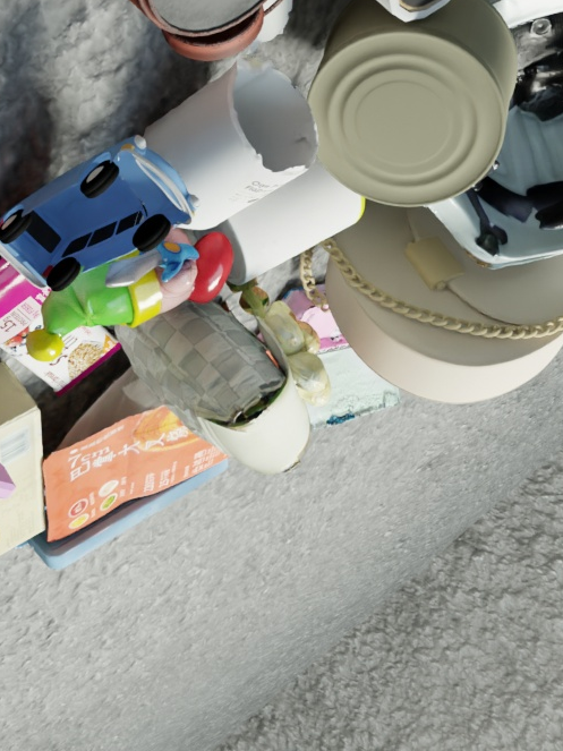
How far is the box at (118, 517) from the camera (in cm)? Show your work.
Edges: (30, 546), (228, 465)
True size ≈ 20.7 cm
Apparent size = sqrt((228 - 30)^2 + (546 - 465)^2) = 214 px
Focal length ≈ 1040 px
Depth = focal length * true size / apparent size = 1040 * 20.7 / 214 = 100.6 cm
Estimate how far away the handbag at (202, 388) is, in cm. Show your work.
Edges: (152, 318), (297, 463)
True size ≈ 15.5 cm
Apparent size = sqrt((297 - 152)^2 + (463 - 318)^2) = 205 px
Depth = focal length * true size / apparent size = 1040 * 15.5 / 205 = 78.6 cm
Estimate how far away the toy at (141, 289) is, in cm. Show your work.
Edges: (26, 338), (233, 260)
True size ≈ 14.7 cm
Apparent size = sqrt((233 - 26)^2 + (338 - 260)^2) = 221 px
Depth = focal length * true size / apparent size = 1040 * 14.7 / 221 = 69.2 cm
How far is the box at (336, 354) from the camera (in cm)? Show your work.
Edges: (298, 286), (330, 425)
True size ≈ 14.8 cm
Apparent size = sqrt((330 - 298)^2 + (425 - 286)^2) = 143 px
Depth = focal length * true size / apparent size = 1040 * 14.8 / 143 = 107.6 cm
